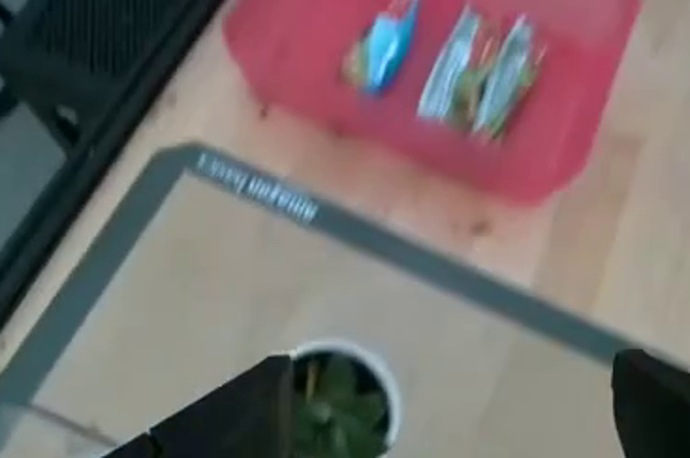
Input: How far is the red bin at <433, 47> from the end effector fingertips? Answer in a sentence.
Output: From the fingertips, the distance to the red bin at <433, 47> comes to 16.3 inches.
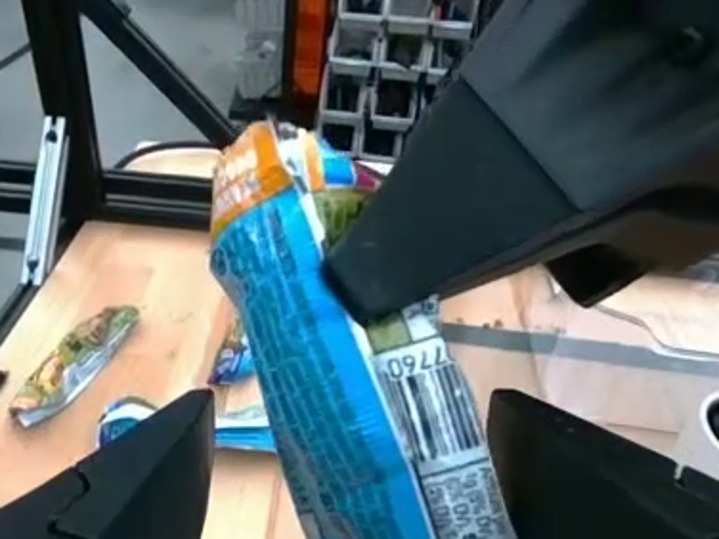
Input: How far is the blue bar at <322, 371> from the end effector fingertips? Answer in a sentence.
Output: From the fingertips, the distance to the blue bar at <322, 371> comes to 0.8 inches.
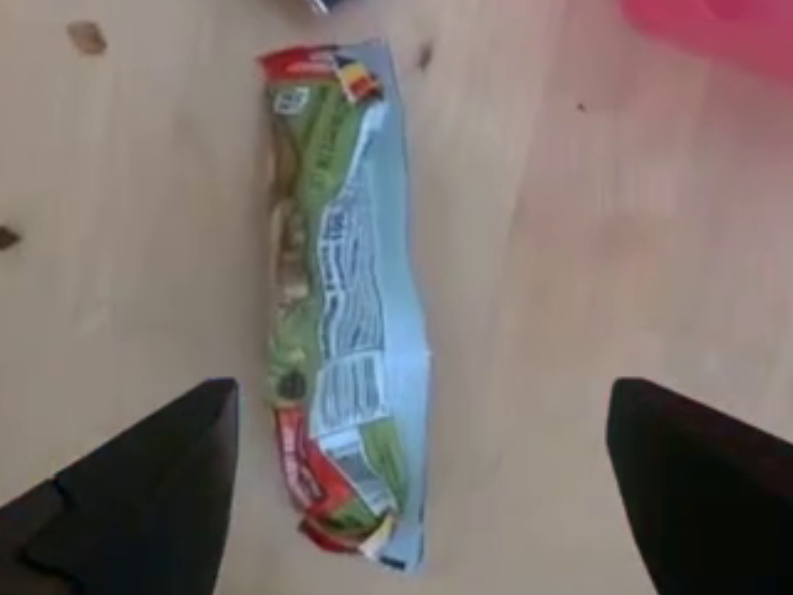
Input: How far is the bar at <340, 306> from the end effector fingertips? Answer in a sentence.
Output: From the fingertips, the distance to the bar at <340, 306> comes to 3.1 inches.
